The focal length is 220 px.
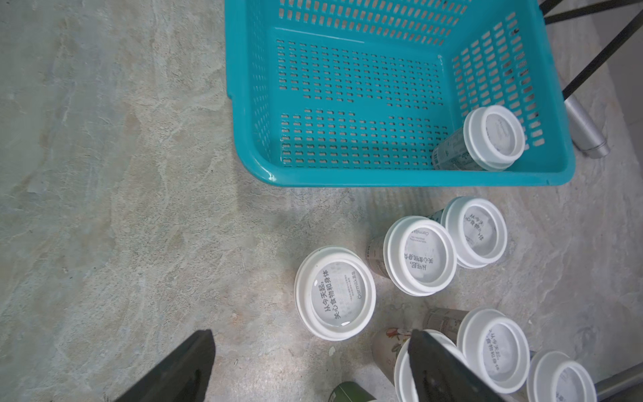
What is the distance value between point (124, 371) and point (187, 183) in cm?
16.6

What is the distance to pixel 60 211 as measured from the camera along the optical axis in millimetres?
207

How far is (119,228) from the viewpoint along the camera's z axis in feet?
0.71

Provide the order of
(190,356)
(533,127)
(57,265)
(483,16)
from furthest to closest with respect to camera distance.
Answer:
(483,16)
(533,127)
(57,265)
(190,356)

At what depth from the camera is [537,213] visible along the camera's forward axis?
0.35 metres

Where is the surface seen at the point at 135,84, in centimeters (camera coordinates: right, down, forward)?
(-19.0, -12.6, 24.1)

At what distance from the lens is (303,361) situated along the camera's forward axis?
234mm

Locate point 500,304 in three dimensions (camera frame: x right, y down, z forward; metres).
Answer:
(0.256, 0.121, 0.307)

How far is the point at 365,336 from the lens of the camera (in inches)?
10.07

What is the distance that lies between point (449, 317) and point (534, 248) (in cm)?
21.4

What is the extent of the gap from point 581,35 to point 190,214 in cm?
78.2

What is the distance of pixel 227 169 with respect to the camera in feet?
0.82

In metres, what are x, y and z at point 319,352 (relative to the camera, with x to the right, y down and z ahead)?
(0.007, 0.143, 0.240)

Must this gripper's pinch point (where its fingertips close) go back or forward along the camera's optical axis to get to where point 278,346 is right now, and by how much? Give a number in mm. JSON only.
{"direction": "forward", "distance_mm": 136}

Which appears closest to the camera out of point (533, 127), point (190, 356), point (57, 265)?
point (190, 356)

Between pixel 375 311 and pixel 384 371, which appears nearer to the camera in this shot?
pixel 384 371

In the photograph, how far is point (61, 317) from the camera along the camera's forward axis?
195 millimetres

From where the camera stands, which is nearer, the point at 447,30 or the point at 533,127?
the point at 533,127

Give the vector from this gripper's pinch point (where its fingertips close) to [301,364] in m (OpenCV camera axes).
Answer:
(-0.012, 0.099, 0.138)

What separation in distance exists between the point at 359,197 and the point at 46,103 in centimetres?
33.4

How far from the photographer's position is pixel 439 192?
311mm

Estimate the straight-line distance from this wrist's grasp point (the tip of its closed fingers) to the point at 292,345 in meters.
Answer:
0.16

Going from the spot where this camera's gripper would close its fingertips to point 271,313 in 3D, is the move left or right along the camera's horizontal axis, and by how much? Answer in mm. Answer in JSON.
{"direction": "left", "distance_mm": 44}

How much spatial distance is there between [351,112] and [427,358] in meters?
0.28

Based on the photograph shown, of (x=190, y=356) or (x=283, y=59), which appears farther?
(x=283, y=59)

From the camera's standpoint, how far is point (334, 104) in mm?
292

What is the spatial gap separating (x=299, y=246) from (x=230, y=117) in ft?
0.53
